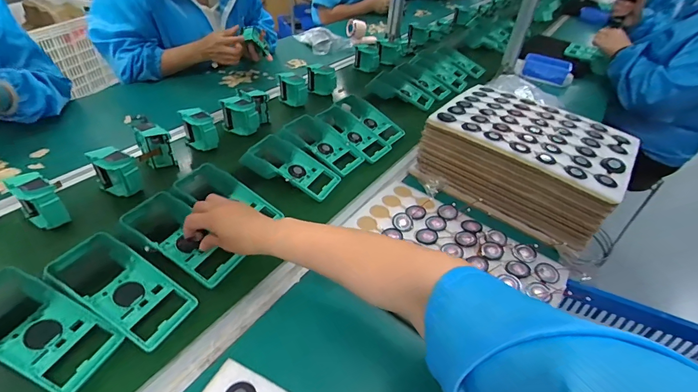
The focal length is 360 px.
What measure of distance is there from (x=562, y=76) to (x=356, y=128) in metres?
0.774

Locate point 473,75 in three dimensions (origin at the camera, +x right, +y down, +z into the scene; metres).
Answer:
(0.418, -0.405, 1.200)

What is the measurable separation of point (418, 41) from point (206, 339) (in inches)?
52.40

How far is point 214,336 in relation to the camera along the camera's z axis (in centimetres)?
44.5

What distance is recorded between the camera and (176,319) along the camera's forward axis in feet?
1.490

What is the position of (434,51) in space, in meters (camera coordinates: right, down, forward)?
(0.305, -0.515, 1.270)

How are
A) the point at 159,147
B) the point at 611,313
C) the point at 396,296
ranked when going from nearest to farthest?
1. the point at 396,296
2. the point at 159,147
3. the point at 611,313

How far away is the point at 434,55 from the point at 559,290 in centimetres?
94.0

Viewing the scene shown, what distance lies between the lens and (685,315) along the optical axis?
1969 millimetres

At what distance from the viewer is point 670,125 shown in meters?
1.189

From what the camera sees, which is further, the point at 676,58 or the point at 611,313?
the point at 676,58

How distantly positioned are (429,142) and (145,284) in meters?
0.519

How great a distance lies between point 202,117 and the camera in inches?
28.43

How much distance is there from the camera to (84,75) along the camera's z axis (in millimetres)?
2116

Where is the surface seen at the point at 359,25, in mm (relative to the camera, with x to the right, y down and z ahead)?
(39, -637, 1333)

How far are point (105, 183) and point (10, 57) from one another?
0.402 m

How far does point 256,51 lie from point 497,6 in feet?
5.070

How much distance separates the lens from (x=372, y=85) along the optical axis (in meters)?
0.977

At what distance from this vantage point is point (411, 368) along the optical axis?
1.545 feet

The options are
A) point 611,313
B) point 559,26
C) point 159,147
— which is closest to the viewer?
point 159,147

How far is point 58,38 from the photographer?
6.324ft

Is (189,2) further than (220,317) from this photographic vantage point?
Yes

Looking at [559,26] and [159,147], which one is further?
[559,26]
